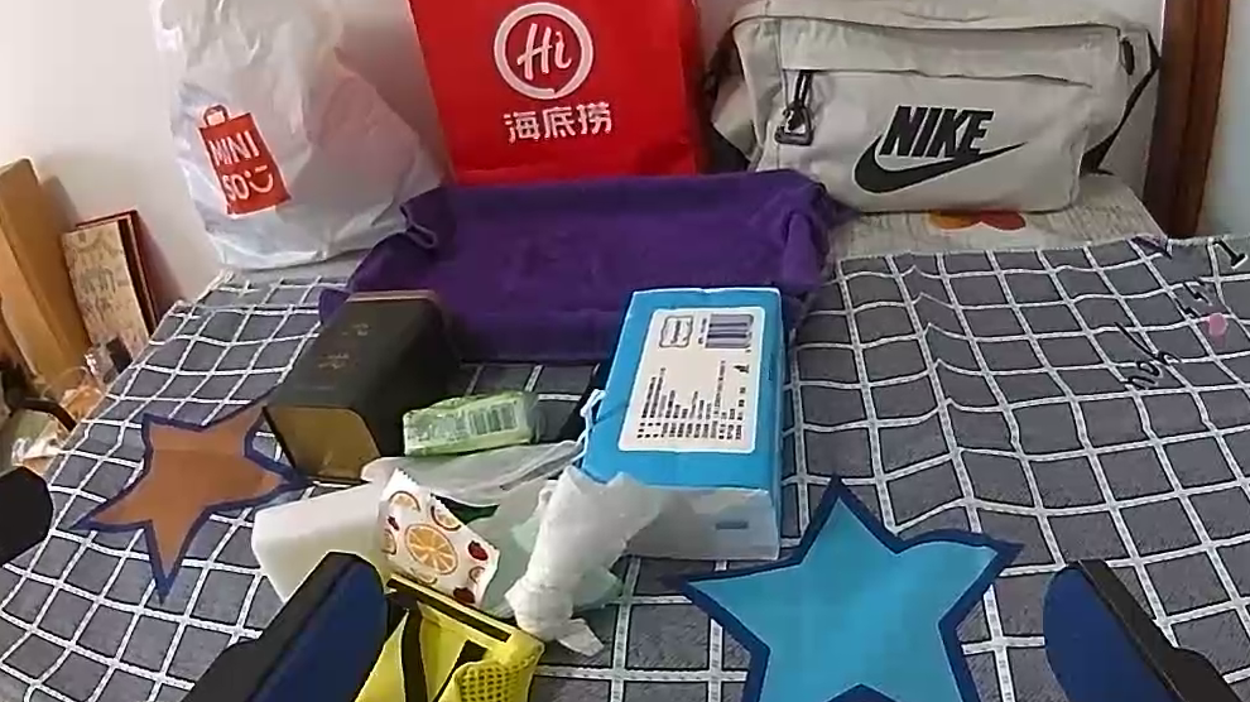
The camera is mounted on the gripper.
Q1. How far should the jaws open to grab the blue tissue pack?
a. 92 millimeters
b. 201 millimeters
A1. a. 92 millimeters

Q2. How far is the blue star at (857, 615) located from the blue tissue pack at (688, 422)?
a. 256 millimeters
b. 121 millimeters
c. 372 millimeters
d. 176 millimeters
A2. b. 121 millimeters

